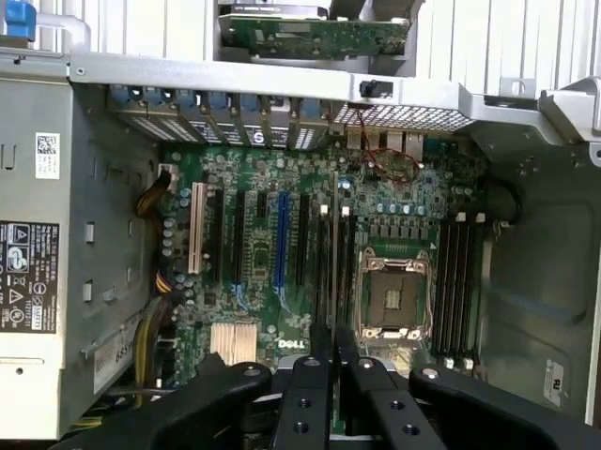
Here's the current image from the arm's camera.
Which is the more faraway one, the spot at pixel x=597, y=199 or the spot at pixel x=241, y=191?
The spot at pixel x=241, y=191.

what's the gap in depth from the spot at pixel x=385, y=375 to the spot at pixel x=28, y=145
About 4.2 inches.

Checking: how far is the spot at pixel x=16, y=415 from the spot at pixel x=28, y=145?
About 6.2 inches.

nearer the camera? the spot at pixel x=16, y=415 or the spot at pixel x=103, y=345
The spot at pixel x=16, y=415.

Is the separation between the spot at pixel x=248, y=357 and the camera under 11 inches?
No.

